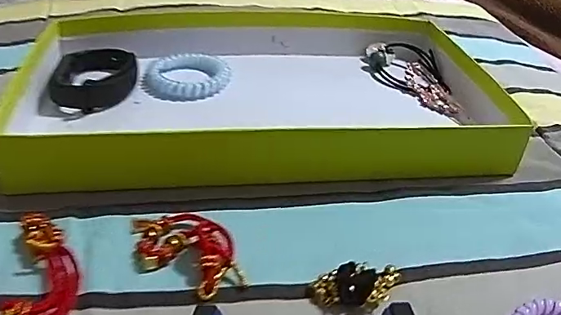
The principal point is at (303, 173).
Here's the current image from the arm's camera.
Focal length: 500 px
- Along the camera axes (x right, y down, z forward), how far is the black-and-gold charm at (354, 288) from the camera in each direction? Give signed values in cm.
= (2.2, 3.8, 18.7)
